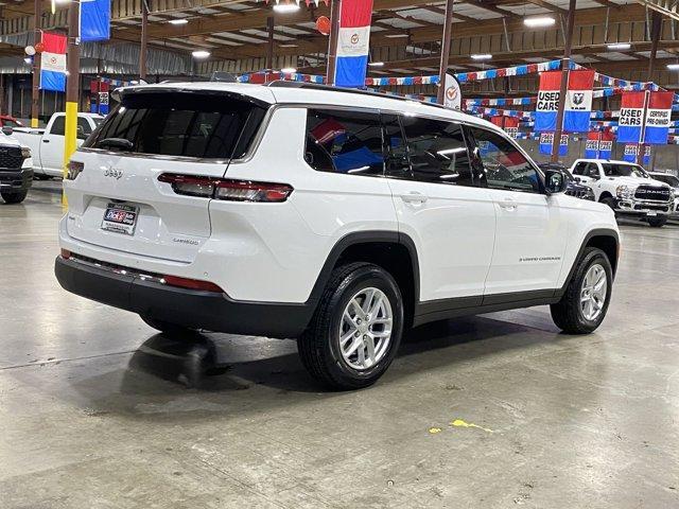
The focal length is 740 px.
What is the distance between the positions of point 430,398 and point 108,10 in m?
13.3

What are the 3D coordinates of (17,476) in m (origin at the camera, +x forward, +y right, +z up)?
(3.14, -1.37, -0.95)

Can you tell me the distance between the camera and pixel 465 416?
4297 mm

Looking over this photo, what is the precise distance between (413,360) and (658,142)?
74.9 feet

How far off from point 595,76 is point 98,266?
75.1 ft

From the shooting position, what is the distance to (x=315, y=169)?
4.21 metres

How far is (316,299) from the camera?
13.9ft

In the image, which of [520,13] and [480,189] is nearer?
[480,189]

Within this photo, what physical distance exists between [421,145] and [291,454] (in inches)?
91.5

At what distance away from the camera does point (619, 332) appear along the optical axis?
22.8ft

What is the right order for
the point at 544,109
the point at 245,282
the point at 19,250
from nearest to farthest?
the point at 245,282, the point at 19,250, the point at 544,109

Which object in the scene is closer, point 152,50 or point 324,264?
point 324,264

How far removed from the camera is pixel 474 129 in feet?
17.9

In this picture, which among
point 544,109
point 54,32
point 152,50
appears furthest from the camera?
point 152,50

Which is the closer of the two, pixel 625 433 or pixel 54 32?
pixel 625 433

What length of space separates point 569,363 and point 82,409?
3.60m

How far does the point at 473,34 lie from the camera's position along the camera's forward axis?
28.7 metres

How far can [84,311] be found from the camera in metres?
6.29

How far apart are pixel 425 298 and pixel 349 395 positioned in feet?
2.91

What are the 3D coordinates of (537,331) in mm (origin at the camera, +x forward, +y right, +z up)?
(6820, 1833, -713)

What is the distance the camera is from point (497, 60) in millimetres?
34594

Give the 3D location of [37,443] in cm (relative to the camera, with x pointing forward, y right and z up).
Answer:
(349, -143, -90)

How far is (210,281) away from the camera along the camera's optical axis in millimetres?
3910
